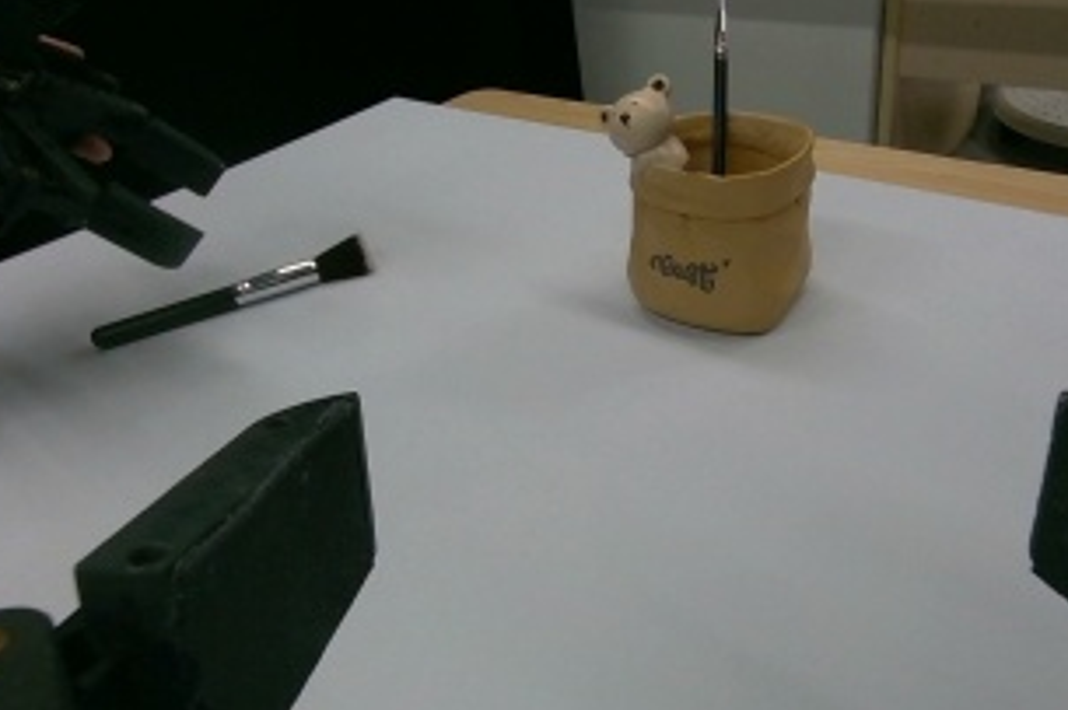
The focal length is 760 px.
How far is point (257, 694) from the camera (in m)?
0.068
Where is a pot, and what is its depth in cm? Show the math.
Position in the image: (723, 222)
Opposite edges: (633, 219), (808, 226)
Span in pixels = sqrt((808 - 633)^2 + (226 - 219)^2) = 175 px
Real span ≈ 7.4 cm
Depth = focal length * real span / span in pixels = 760 * 7.4 / 175 = 32.1 cm
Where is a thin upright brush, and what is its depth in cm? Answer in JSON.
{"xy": [723, 71], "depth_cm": 34.5}
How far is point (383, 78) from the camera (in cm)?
152.7
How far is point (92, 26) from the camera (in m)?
1.124
